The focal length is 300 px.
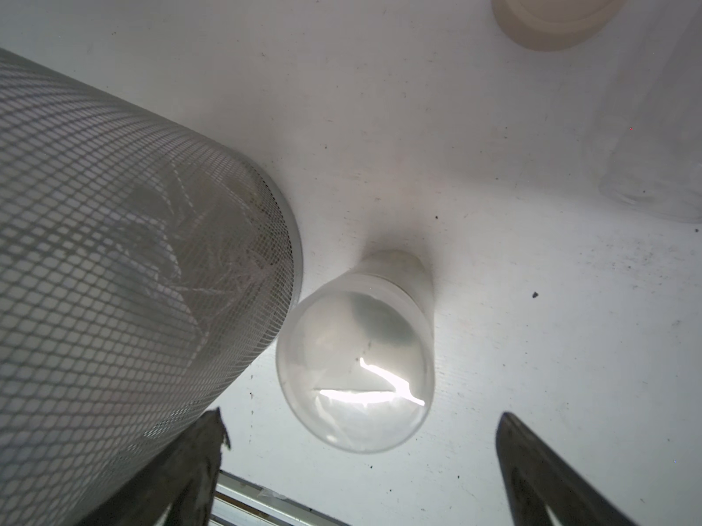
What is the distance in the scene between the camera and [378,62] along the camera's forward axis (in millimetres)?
213

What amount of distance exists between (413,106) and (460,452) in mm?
256

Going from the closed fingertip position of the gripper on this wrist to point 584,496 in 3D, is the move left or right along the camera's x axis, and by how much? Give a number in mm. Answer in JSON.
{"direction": "right", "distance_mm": 47}

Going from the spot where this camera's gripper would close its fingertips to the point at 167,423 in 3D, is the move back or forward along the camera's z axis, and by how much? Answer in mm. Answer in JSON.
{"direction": "forward", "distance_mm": 42}

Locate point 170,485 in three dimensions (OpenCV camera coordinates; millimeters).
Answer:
(-44, 50, 73)

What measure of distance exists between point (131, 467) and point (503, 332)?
0.228 m

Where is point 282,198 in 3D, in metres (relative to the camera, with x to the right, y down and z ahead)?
(-0.055, -0.049, 0.242)

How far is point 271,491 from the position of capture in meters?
0.302

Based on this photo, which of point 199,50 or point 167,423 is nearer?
point 167,423

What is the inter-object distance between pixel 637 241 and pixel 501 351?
0.111 metres

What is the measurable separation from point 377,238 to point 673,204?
191 mm

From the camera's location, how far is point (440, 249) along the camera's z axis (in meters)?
0.222

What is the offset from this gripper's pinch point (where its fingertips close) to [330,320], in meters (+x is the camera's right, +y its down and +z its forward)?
(-0.010, -0.030, 0.017)

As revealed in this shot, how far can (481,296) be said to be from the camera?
0.219m

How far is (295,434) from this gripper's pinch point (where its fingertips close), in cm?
21.4

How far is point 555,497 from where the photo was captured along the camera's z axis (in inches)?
2.54

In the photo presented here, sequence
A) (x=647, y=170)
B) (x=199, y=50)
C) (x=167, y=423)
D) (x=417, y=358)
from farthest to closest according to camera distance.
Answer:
(x=199, y=50) → (x=647, y=170) → (x=167, y=423) → (x=417, y=358)

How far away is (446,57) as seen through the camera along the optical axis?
7.96 inches

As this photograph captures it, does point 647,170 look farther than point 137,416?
Yes

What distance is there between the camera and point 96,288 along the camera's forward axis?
10.2 centimetres

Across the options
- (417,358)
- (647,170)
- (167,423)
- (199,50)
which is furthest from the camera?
(199,50)

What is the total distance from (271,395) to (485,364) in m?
0.192

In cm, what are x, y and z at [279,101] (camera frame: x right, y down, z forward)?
(-5.6, -12.0, 23.6)

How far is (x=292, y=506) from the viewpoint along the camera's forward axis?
0.296 meters

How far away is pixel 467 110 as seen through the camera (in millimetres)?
204

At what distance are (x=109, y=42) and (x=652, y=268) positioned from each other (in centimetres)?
46.0
